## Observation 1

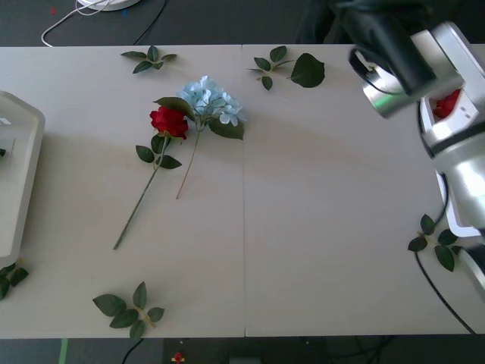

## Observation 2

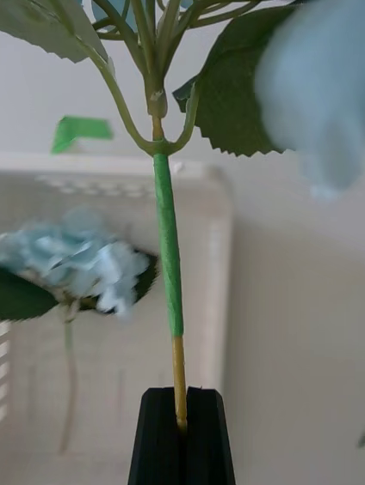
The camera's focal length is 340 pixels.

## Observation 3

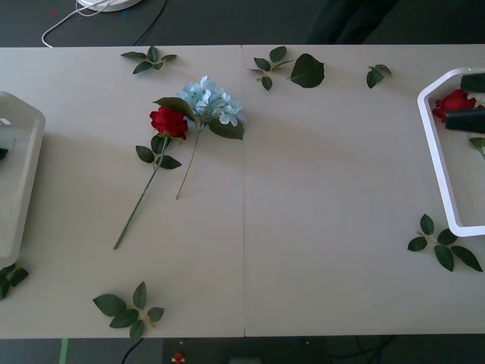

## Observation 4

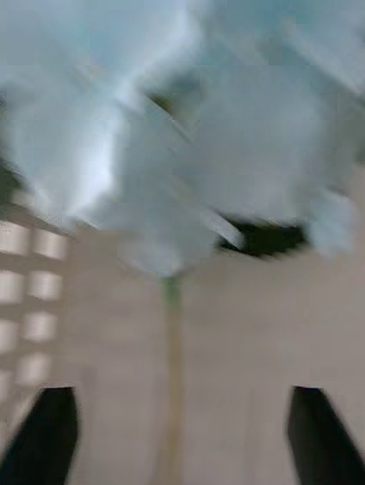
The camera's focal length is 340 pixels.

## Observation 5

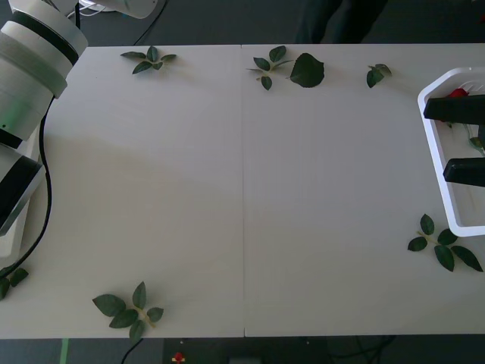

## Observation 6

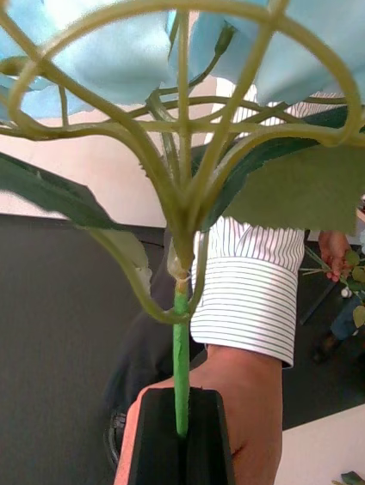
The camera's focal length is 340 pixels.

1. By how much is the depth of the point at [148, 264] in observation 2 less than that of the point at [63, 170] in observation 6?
56.1in
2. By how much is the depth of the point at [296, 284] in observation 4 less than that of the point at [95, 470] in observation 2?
7.1in
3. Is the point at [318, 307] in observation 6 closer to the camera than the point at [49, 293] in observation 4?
No
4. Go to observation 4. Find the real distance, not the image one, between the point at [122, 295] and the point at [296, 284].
Approx. 4.5in
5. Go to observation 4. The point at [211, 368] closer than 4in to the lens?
No
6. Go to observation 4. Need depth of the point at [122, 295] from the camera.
Approx. 8.9in
